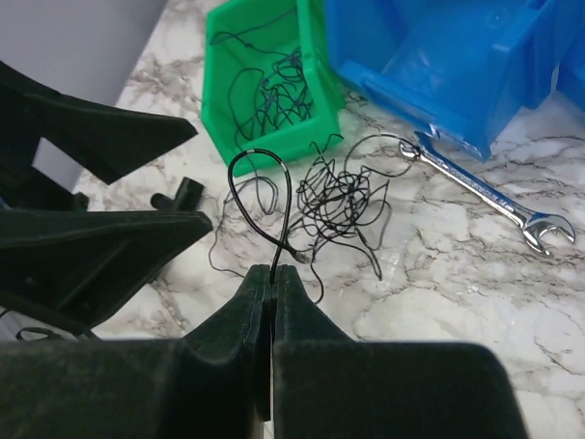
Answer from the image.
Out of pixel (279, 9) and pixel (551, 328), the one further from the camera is pixel (279, 9).
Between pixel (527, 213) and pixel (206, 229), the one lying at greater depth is pixel (527, 213).
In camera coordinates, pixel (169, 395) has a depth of 32 mm.
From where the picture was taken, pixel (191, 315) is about 396 mm away.
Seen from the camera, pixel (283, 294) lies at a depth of 108 mm.
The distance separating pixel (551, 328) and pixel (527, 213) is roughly 80 mm.
